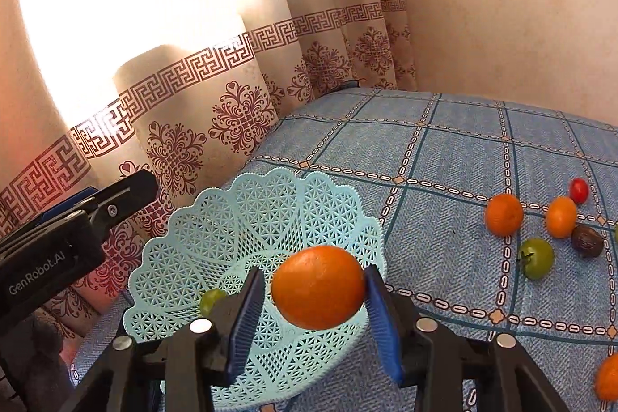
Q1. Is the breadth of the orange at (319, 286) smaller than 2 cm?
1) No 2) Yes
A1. 1

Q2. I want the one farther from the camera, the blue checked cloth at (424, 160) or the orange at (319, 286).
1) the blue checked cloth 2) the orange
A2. 1

